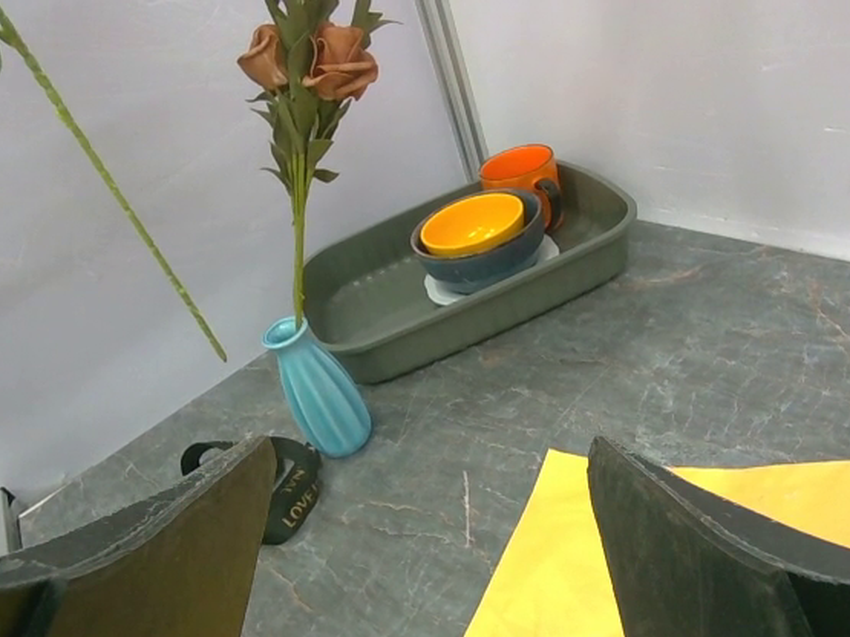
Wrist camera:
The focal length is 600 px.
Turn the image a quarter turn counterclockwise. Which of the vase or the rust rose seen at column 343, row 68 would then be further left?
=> the rust rose
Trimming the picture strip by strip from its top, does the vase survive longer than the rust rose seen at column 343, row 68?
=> yes
